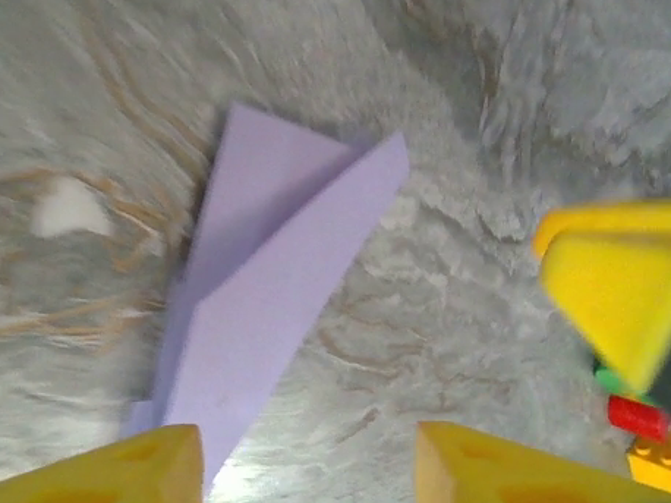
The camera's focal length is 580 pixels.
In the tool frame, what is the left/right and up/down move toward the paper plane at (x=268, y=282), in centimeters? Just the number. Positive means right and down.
(-1.3, 3.1)
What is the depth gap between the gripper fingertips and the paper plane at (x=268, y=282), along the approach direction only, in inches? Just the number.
4.4
